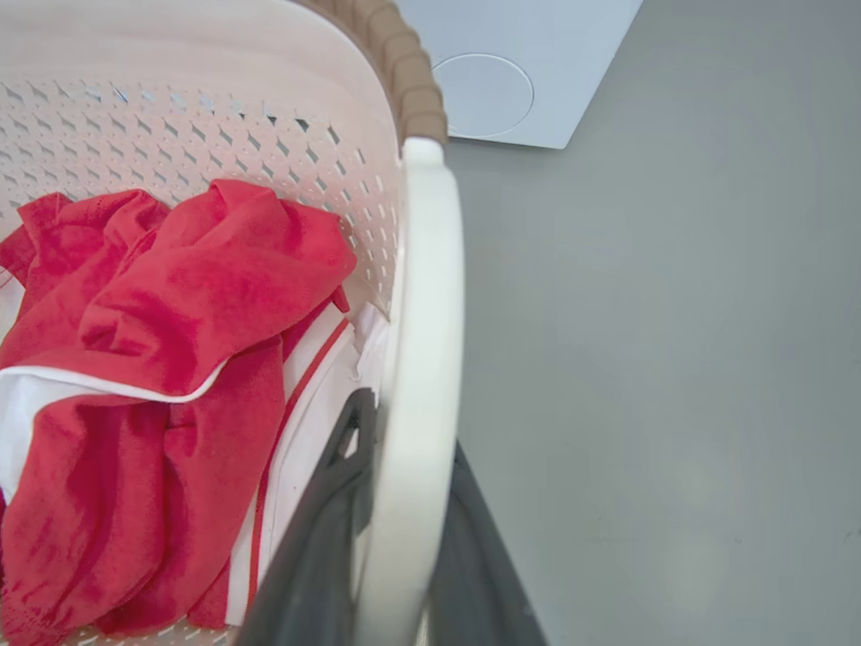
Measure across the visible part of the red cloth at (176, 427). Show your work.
Real size ≈ 18.0 cm
Edge pixels: (171, 212), (182, 615)
Size in the image = √((182 − 171)² + (615 − 212)²) = 403 px
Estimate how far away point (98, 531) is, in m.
0.178
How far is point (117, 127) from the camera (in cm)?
18.1
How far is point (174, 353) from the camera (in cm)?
17.8
